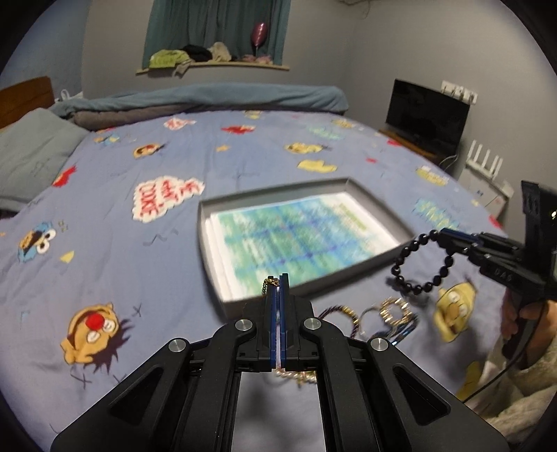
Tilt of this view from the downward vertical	49°
